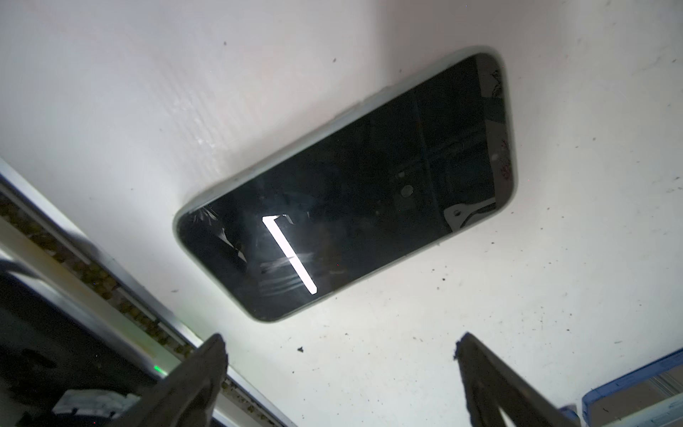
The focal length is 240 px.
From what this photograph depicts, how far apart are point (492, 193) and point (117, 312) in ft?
0.678

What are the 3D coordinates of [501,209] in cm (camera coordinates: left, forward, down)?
(-8.1, 12.0, 0.0)

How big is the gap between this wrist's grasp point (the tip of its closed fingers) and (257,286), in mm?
51

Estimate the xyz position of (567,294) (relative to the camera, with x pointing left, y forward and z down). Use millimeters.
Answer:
(-168, 177, 60)

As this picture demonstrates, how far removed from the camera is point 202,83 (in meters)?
0.089

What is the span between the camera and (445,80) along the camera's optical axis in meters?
0.092

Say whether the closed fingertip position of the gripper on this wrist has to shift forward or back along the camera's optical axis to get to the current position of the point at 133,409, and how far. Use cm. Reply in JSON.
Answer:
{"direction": "back", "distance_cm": 3.3}

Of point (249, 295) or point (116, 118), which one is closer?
point (116, 118)

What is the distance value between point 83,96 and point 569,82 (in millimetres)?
199

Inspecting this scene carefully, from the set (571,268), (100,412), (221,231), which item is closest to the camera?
(221,231)

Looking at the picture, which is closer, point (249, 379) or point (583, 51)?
point (583, 51)

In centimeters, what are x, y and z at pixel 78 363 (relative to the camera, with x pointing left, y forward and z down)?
(13.5, 12.4, 7.5)

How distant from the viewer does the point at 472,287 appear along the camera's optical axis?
0.519 ft

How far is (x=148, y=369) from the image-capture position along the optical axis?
5.72 inches

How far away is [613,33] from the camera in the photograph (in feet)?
0.343

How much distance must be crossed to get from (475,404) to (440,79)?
0.110m

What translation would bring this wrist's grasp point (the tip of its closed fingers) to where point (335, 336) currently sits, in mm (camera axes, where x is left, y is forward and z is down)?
(2, 64, 28)

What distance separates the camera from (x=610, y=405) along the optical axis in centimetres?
25.7

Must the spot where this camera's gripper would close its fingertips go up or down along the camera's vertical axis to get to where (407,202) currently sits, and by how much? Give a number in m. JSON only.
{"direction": "up", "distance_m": 0.053}

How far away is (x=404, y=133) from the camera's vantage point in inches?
3.88

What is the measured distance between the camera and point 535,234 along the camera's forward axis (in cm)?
14.7

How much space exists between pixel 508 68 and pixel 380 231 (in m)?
0.087

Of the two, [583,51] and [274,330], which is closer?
[583,51]

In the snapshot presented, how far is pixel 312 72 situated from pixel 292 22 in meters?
0.016

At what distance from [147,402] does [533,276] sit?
0.208 metres

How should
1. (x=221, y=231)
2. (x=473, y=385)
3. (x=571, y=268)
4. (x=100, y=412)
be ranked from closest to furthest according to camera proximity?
(x=473, y=385) → (x=221, y=231) → (x=100, y=412) → (x=571, y=268)

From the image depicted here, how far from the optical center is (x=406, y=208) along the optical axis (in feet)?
0.375
